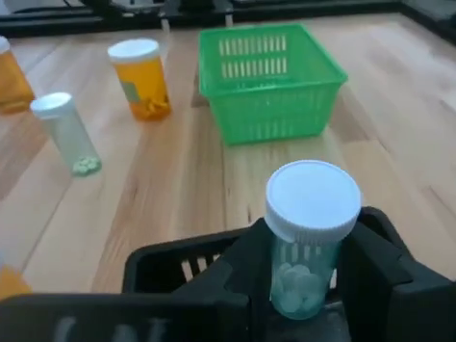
Which sits in front relative to the camera, the green bin or the teal bottle?
The teal bottle
I need the width of the green bin.
Approx. 11.4 cm
